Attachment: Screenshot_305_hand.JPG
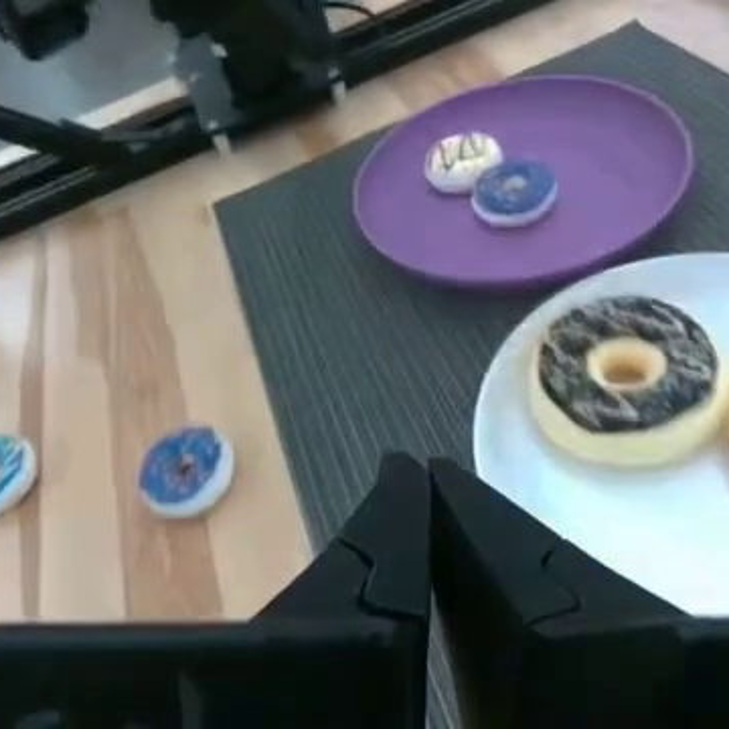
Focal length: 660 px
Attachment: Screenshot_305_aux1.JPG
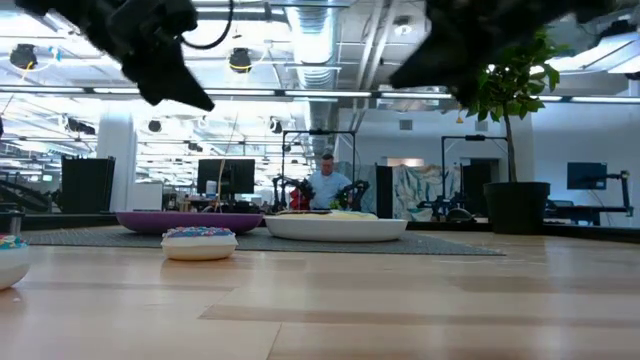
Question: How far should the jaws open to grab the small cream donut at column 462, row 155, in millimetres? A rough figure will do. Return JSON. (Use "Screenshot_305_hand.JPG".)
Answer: {"estimate_mm": 51}

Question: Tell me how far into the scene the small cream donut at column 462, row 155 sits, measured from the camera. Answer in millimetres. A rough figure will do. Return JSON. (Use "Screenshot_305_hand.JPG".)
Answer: {"estimate_mm": 419}

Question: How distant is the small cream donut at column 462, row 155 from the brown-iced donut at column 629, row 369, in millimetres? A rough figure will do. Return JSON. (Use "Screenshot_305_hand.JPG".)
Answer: {"estimate_mm": 203}

